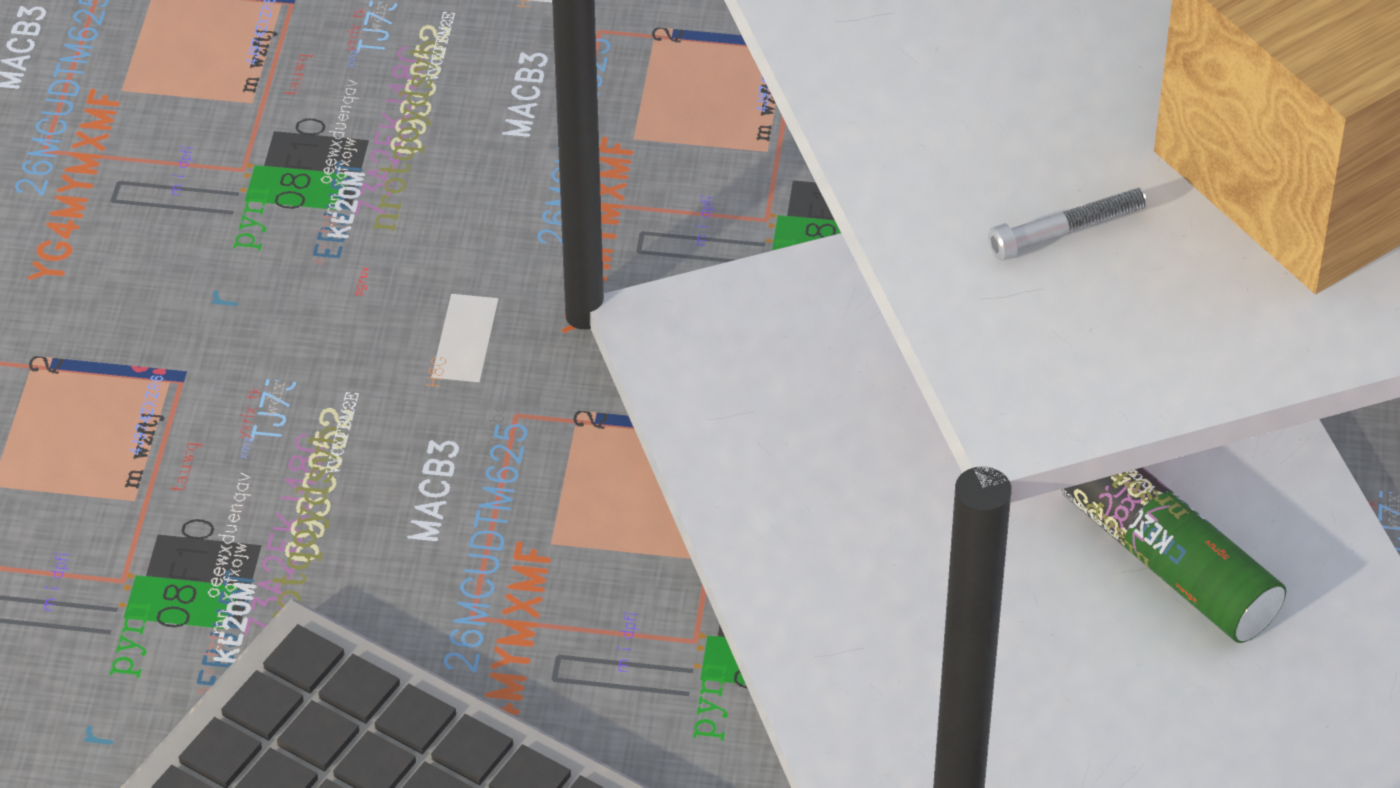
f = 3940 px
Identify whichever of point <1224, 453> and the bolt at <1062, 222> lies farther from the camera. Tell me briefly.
Point <1224, 453>.
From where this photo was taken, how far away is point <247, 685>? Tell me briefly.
42.7 in, roughly.
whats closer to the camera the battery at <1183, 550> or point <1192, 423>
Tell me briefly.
Point <1192, 423>, by the look of it.
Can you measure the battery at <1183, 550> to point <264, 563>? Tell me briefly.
Straight line: 10.3 in.
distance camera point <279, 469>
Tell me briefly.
Looks like 45.6 in.
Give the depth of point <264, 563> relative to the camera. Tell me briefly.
Roughly 44.7 in from the viewpoint.
